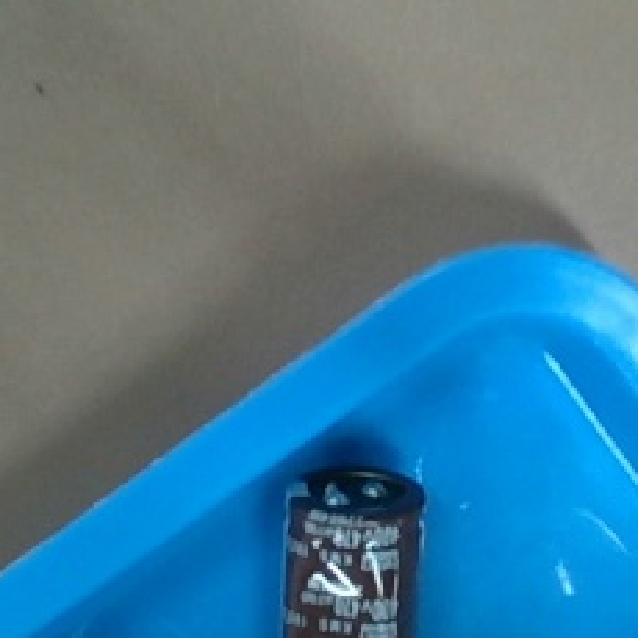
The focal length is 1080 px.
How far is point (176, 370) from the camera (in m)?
0.239
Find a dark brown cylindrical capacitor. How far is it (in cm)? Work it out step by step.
Position in the image: (356, 525)
Edge pixels: (283, 618), (411, 625)
Size in the image = √((411 - 283)² + (625 - 618)²) = 128 px
Real size ≈ 2.7 cm
Depth = focal length × real size / size in the image = 1080 × 2.7 / 128 = 22.8 cm
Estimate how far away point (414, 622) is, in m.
0.230
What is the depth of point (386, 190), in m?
0.231
